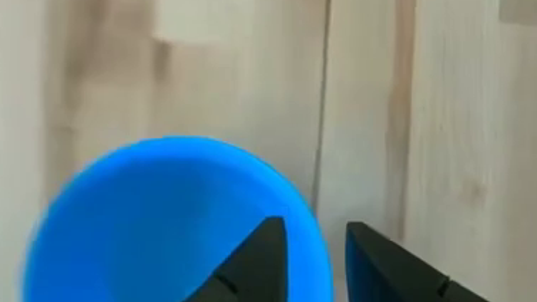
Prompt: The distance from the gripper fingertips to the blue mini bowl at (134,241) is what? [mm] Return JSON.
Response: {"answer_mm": 136}

